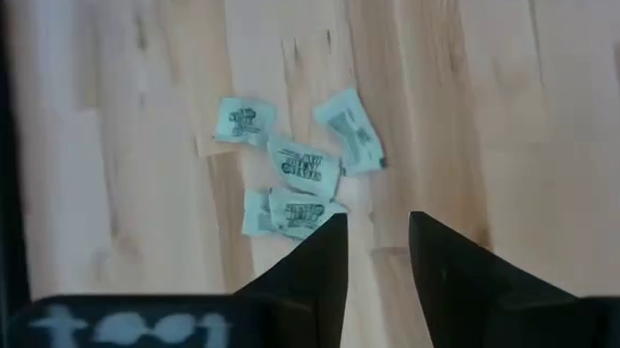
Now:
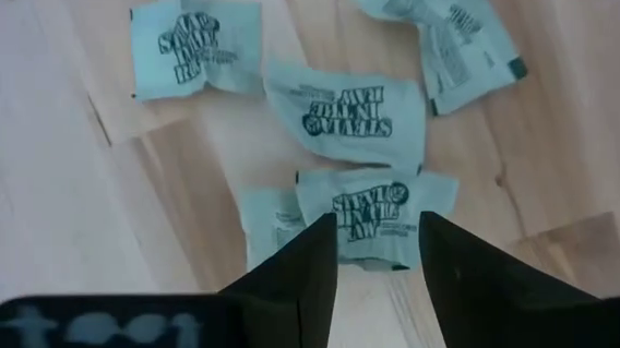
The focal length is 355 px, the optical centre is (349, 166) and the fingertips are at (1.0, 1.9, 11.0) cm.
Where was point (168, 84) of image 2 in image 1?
[229, 135]
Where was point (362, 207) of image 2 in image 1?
[299, 212]
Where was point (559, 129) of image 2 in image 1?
[401, 197]
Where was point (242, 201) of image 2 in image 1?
[246, 196]
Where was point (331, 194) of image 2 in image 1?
[286, 202]
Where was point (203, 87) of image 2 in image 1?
[242, 141]
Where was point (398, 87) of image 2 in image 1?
[329, 158]
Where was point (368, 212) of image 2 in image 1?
[302, 215]
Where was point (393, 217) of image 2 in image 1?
[314, 220]
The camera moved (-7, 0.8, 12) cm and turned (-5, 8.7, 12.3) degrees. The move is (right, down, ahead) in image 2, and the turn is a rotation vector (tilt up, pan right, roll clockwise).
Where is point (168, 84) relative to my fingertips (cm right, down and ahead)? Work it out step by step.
In image 1: (229, 135)
Lens distortion: small
Corrected for the turn = (229, 135) rotated by (5, -8.7, -12.3) degrees = (156, 135)
Shift in y = 135 - 84 = 51 px
Pixels from centre = 135 - 166 = -31 px
Depth = (focal length * move down - pixels from centre * move ahead) / shift = (355 * 0.8 - (-31) * 12) / 51 = (284 - (-372)) / 51 = 656 / 51 = 12.9 cm
Right of the camera = (x - centre x) * depth / focal length = (168 - 349) * 12.9 / 355 = -6.6 cm
Down from the camera = (y - centre y) * depth / focal length = (84 - 166) * 12.9 / 355 = -3.0 cm
From the fingertips = (right, down, depth) - fingertips = (-6.6, -3.0, 12.9) - (1.0, 1.9, 11.0) = (-7.6, -4.9, 1.9) cm
Would closing now pinch that exact spot? no
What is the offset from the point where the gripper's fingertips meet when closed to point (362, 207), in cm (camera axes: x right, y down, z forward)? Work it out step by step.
In image 1: (299, 212)
Lens distortion: small
Corrected for the turn = (299, 212) rotated by (5, -8.7, -12.3) degrees = (252, 198)
Shift in x = 252 - 362 = -110 px
Pixels from centre = 252 - 349 = -97 px
Depth = (focal length * move right - pixels from centre * move ahead) / shift = (355 * (-7) - (-97) * 12) / (-110) = (-2485 - (-1164)) / (-110) = -1321 / (-110) = 12.0 cm
Right of the camera = (x - centre x) * depth / focal length = (362 - 349) * 12.0 / 355 = 0.4 cm
Down from the camera = (y - centre y) * depth / focal length = (207 - 166) * 12.0 / 355 = 1.4 cm
From the fingertips = (right, down, depth) - fingertips = (0.4, 1.4, 12.0) - (1.0, 1.9, 11.0) = (-0.6, -0.5, 1.0) cm
Would closing now pinch that exact spot? maybe
